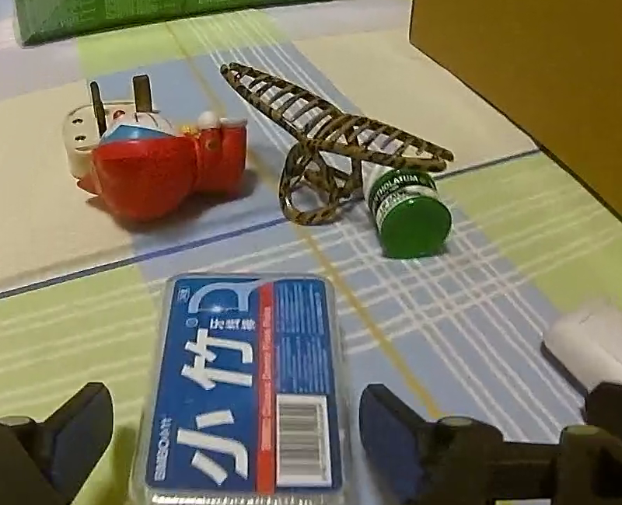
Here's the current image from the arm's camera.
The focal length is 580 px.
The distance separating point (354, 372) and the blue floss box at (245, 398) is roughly 2.5 inches.
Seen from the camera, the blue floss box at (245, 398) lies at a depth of 5.6 inches.
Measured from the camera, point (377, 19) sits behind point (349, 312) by 8.8 inches.
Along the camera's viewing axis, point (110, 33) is 15.6 inches out.
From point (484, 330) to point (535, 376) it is 1.1 inches.
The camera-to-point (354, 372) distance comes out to 7.7 inches.
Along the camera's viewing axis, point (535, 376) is 7.8 inches out.
